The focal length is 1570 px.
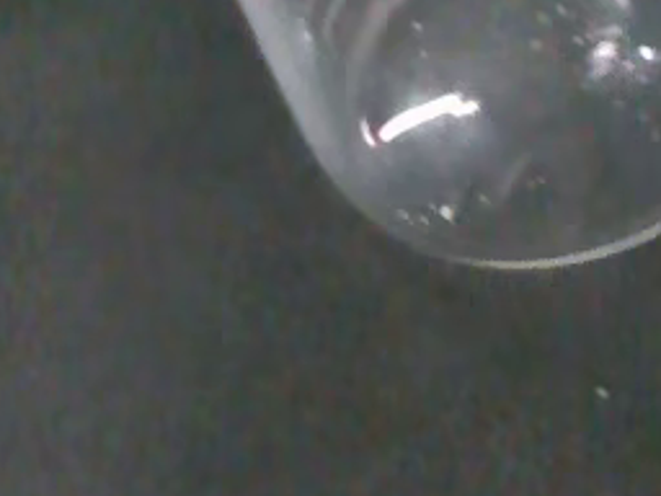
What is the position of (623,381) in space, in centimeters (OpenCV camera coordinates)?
(2.8, 1.3, 15.0)

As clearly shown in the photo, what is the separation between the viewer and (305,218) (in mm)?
170

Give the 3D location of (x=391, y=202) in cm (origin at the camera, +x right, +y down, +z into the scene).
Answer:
(0.6, -0.4, 15.5)

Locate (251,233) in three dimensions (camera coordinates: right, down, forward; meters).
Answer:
(-0.009, -0.002, 0.171)

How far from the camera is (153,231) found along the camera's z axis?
17.5 cm

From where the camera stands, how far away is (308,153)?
174mm

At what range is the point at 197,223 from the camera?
0.570ft

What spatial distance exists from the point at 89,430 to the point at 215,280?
21 mm

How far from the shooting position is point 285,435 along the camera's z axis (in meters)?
0.157

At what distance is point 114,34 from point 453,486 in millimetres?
74

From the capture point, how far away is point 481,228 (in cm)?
15.3

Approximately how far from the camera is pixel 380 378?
0.157m

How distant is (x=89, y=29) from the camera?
0.633ft

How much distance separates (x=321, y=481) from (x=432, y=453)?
0.037ft

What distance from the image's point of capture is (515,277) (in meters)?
0.158

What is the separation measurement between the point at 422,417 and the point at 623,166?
0.030 meters

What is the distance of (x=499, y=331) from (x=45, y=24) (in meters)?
0.074
